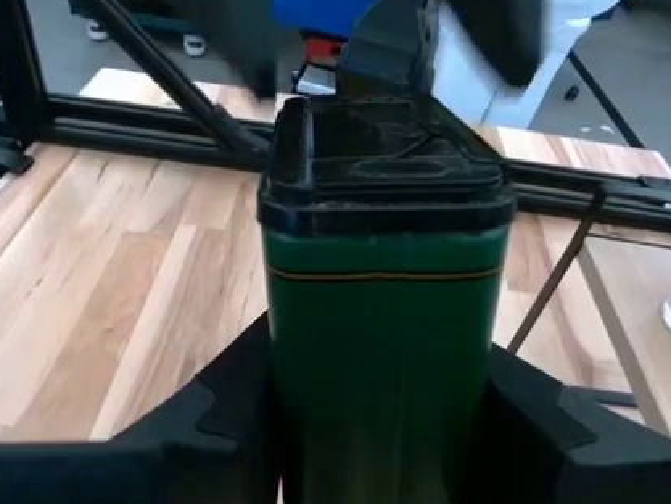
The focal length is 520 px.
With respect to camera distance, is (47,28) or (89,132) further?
(47,28)

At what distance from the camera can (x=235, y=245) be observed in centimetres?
47.5

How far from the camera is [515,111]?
1796 millimetres

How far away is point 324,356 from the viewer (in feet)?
0.22

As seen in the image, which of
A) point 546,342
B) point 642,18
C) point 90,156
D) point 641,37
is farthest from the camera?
point 642,18

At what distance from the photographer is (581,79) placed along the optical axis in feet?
9.32

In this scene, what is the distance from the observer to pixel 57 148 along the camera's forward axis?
1.773 ft

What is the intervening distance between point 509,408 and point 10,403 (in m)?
0.36

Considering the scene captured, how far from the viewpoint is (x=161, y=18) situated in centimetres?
231.4

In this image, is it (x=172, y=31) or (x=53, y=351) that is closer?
(x=53, y=351)

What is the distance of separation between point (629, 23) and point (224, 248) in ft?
13.72

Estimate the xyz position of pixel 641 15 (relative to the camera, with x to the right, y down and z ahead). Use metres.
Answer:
(2.222, -1.724, 3.840)

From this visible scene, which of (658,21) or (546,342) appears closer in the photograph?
(546,342)

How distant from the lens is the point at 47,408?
337 mm

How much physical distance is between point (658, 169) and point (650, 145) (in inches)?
78.99

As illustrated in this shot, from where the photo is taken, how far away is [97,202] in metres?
0.49

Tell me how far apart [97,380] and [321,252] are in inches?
13.79

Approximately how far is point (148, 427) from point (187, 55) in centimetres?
253.3

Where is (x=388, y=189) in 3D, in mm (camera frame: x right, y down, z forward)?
(6, -7, 60)

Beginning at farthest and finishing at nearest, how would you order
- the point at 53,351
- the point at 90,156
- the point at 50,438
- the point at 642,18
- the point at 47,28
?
the point at 642,18 → the point at 47,28 → the point at 90,156 → the point at 53,351 → the point at 50,438

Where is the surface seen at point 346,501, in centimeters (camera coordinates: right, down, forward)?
(0.2, 3.7, 7.8)

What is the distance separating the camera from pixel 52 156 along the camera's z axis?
1.738 ft

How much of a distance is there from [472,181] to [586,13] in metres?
1.75
